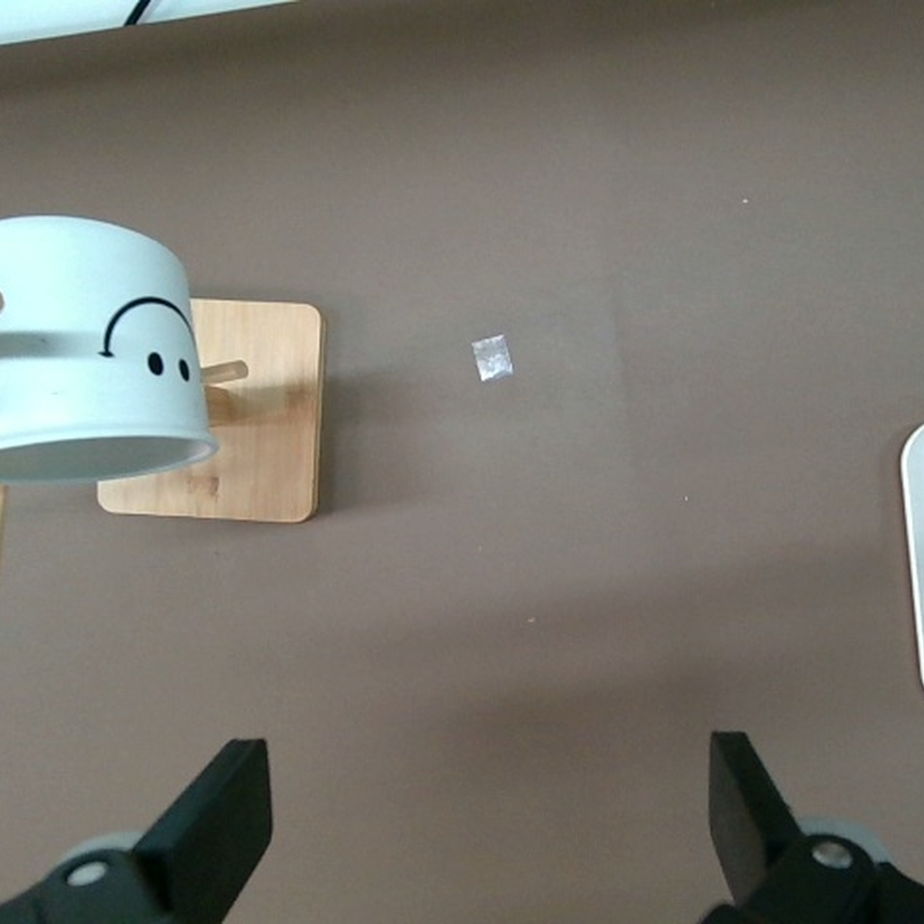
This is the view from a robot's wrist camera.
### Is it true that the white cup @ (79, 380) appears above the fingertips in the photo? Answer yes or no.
Yes.

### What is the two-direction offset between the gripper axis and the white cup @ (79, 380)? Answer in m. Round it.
It's 0.16 m to the left and 0.09 m up in the gripper's frame.

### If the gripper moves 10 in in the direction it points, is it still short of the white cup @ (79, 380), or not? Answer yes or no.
No.

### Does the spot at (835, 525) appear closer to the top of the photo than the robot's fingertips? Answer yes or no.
Yes.

